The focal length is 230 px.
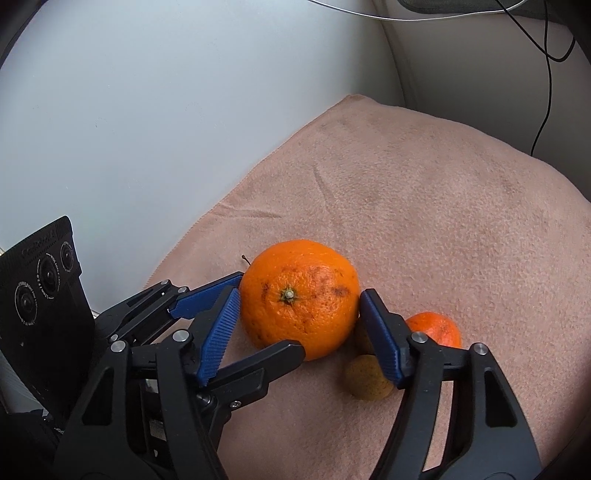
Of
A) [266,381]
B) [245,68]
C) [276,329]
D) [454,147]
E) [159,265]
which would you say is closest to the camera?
[266,381]

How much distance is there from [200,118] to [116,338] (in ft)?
0.690

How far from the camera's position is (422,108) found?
332mm

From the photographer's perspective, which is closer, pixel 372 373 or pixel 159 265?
pixel 372 373

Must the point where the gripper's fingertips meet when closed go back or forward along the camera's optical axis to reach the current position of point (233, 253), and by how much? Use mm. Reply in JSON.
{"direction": "forward", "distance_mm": 84}

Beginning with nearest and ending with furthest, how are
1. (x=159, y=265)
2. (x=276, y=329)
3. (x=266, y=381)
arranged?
(x=266, y=381), (x=276, y=329), (x=159, y=265)

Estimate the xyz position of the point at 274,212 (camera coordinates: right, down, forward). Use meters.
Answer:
(-0.022, -0.020, 0.219)

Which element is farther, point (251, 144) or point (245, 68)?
point (251, 144)

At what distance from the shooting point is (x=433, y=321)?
92 mm

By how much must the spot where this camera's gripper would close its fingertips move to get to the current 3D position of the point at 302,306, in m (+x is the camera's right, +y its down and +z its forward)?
(0.001, -0.002, -0.025)

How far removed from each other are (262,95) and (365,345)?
0.258m

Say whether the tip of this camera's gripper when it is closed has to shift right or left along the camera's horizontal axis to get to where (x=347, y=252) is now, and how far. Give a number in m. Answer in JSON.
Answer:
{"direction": "right", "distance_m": 0.036}

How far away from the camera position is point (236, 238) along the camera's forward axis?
0.732 feet

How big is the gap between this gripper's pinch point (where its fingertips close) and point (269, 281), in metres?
0.026

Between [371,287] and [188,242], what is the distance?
0.683ft

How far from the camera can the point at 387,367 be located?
0.232 ft

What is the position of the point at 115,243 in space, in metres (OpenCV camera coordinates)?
(-0.210, 0.011, 0.201)

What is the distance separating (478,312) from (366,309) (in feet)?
0.249

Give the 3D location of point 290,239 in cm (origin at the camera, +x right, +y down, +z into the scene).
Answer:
(-0.6, 0.5, 19.4)

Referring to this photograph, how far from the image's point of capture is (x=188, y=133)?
20.0 centimetres

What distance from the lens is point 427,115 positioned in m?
0.201

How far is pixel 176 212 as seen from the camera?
23.6 cm

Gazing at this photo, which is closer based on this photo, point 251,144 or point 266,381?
point 266,381

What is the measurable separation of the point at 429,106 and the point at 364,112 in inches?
7.32

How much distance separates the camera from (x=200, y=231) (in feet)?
0.822

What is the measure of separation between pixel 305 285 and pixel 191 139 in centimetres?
19.4

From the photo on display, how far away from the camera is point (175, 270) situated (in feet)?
0.786
